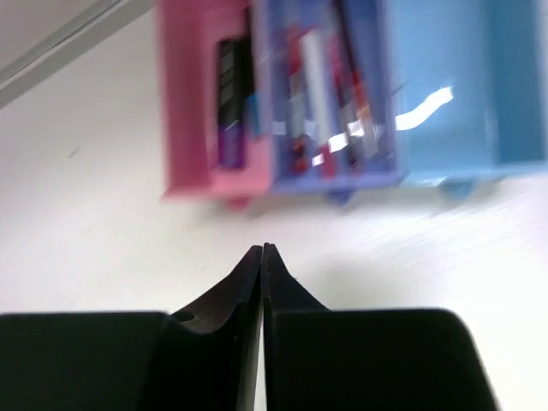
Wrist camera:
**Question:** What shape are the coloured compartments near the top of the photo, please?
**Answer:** rectangular

**Question:** Depth reading at the pink bin at pixel (x=193, y=103)? Give it in centimetres. No need to be exact. Tell me briefly.
**Answer:** Looks like 26 cm.

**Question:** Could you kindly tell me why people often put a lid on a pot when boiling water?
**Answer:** A lid keeps the heat in, so the water boils faster.

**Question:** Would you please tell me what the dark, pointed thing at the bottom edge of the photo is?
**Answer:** the gripper's fingers

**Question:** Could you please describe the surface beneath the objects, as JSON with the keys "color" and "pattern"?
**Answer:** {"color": "white", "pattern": "plain"}

